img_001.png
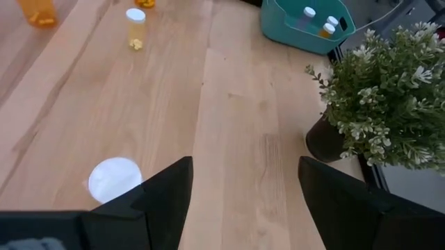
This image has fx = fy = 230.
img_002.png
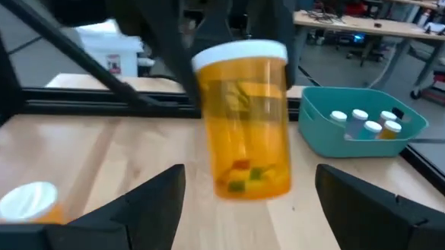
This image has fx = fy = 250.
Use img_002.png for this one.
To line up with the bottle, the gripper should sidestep right.
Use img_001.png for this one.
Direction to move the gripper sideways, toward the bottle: left.
